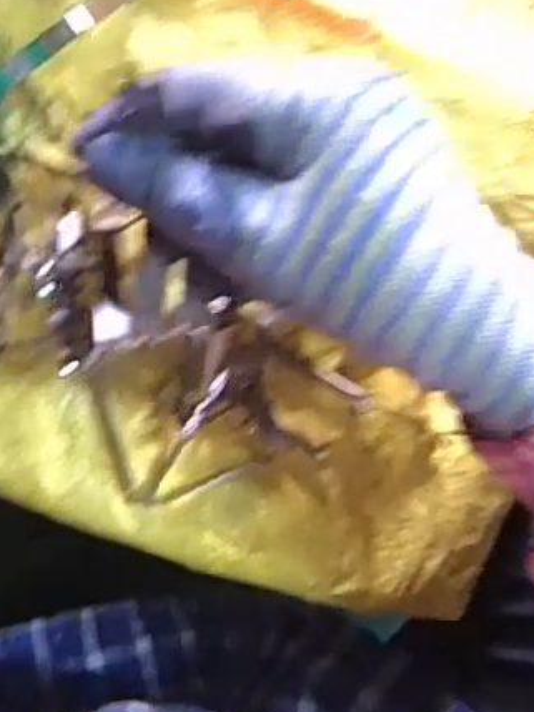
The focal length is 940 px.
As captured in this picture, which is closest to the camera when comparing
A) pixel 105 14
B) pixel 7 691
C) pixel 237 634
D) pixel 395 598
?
pixel 105 14

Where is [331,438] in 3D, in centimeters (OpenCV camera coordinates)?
(2.7, 3.4, 39.5)

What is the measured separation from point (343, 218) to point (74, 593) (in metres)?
0.648

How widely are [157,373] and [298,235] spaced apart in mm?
146

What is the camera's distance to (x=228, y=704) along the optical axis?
0.545 metres

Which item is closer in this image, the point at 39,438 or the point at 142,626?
the point at 39,438

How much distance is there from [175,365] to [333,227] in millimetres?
148

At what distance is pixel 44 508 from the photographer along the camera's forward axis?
14.96 inches

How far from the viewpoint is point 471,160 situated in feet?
1.240

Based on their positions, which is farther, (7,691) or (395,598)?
(7,691)

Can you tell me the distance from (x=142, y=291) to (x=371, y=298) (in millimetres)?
145

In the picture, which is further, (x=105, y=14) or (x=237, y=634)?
(x=237, y=634)

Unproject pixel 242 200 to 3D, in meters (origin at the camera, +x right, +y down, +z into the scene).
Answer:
(-0.007, -0.044, 0.260)

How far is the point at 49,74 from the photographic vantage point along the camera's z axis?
36.8 cm

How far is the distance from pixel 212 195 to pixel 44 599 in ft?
2.088

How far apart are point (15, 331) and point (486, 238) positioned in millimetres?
197

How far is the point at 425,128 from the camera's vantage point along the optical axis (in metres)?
0.265

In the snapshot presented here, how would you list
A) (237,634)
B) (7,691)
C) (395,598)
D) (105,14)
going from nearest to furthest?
(105,14)
(395,598)
(7,691)
(237,634)

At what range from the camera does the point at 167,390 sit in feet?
1.267

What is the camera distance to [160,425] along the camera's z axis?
0.387 metres

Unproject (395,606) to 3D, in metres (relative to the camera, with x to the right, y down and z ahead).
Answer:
(0.055, 0.109, 0.412)

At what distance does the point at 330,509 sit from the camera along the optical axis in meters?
0.399

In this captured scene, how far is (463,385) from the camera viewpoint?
262 millimetres
